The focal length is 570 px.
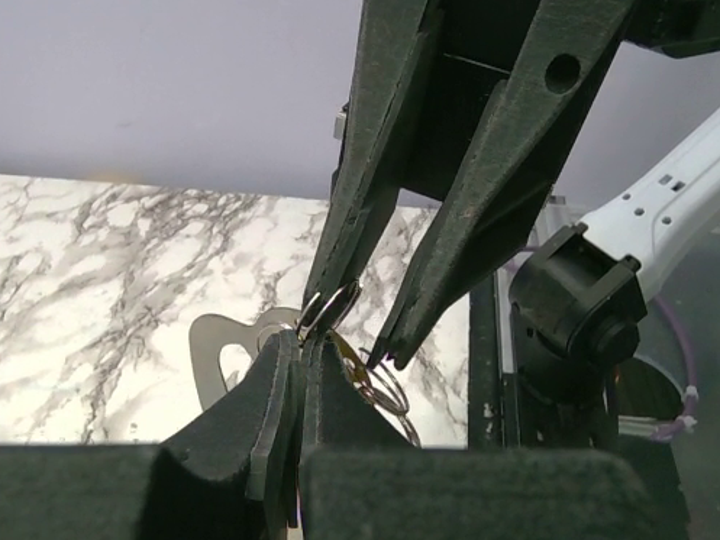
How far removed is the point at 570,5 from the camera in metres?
0.133

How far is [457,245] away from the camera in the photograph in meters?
0.138

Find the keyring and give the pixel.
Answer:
(374, 381)

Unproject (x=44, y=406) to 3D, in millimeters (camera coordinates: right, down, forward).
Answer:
(-274, 118, 474)

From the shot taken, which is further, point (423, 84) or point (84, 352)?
point (84, 352)

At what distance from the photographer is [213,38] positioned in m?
0.659

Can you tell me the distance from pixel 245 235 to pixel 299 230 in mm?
64

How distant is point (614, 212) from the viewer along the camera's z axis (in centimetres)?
41.0

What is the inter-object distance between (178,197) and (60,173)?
216 mm

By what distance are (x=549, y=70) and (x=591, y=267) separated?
29.7 cm

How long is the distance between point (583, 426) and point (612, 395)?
0.049 metres

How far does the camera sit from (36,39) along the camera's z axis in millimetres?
682

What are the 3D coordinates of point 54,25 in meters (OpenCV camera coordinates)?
(-0.371, -0.298, 0.669)

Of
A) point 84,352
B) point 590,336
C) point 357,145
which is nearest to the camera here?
point 357,145

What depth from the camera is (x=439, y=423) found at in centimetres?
47.0

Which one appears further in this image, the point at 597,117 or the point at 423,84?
the point at 597,117

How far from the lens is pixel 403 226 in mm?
687

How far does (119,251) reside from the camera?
644 millimetres
